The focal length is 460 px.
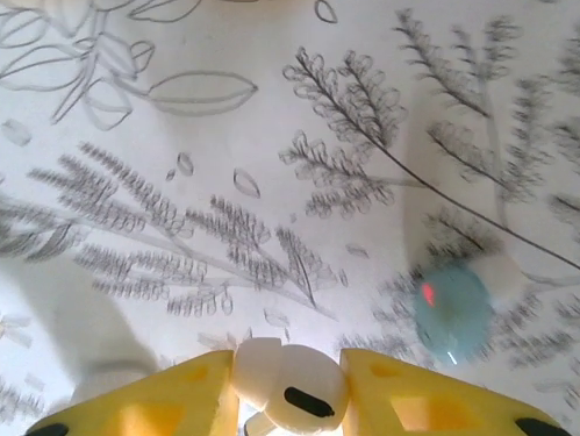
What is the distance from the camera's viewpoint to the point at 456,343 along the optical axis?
0.097 meters

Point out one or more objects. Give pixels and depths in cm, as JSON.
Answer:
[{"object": "teal earbud", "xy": [450, 312], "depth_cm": 9.5}]

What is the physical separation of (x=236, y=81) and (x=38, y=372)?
9.9 cm

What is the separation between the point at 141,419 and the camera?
0.240 feet

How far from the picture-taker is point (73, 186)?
3.79 inches

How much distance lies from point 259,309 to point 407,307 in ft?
0.117

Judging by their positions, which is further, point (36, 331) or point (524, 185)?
point (36, 331)

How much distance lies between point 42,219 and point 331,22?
2.96 inches

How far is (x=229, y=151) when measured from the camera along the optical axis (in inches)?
3.61

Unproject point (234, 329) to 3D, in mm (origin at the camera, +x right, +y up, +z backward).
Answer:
(-14, -28, -115)

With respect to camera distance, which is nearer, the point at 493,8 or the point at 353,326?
the point at 493,8

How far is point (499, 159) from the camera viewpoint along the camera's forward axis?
0.091 m

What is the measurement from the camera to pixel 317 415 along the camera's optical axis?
8.4 cm

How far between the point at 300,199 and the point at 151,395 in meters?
0.047

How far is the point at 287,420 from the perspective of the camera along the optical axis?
0.279 feet

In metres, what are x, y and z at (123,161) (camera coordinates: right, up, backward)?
(-0.034, 0.012, -0.093)

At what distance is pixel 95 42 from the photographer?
0.081 m

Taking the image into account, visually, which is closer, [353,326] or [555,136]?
[555,136]
